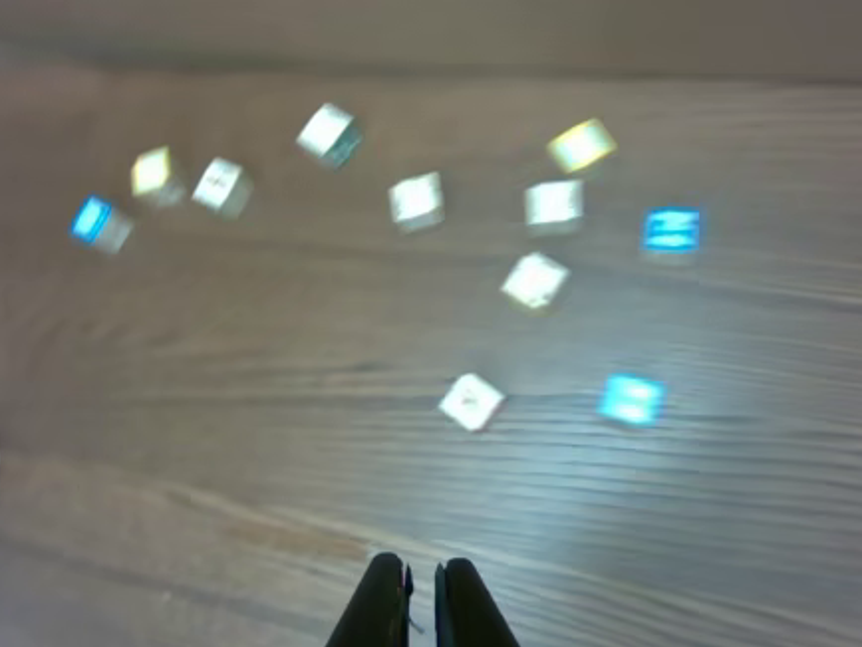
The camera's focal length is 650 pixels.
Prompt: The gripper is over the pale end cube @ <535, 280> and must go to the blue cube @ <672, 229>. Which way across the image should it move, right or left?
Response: right

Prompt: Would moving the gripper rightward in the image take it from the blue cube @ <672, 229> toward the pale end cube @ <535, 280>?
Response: no

